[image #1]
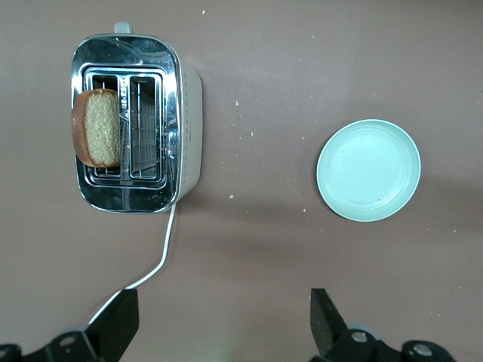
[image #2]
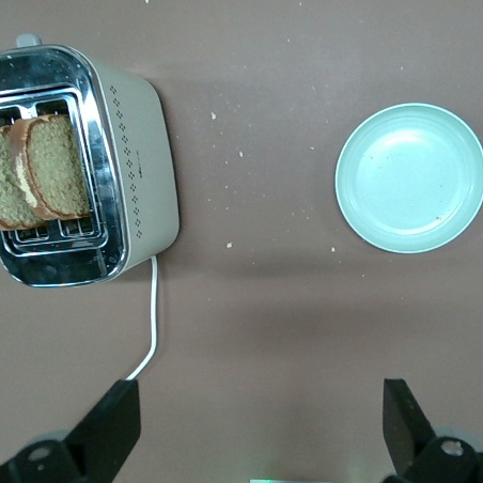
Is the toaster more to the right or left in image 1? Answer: left
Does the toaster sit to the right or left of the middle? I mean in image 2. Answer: left
